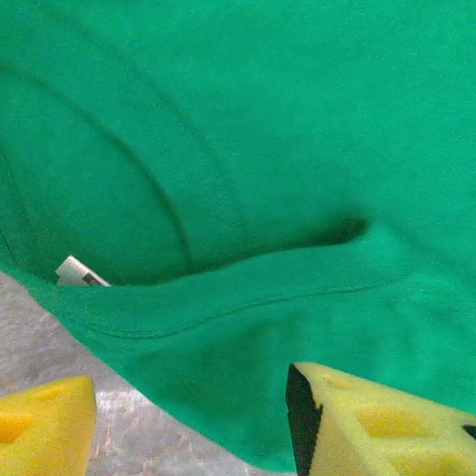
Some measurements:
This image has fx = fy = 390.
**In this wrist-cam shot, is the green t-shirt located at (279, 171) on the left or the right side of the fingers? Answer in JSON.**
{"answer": "right"}

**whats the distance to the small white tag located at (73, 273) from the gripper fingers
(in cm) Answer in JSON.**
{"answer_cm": 5.4}

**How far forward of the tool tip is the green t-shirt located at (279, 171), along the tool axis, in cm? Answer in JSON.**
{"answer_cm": 5.5}

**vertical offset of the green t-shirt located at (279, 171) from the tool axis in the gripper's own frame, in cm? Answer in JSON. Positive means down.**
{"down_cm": -3.7}

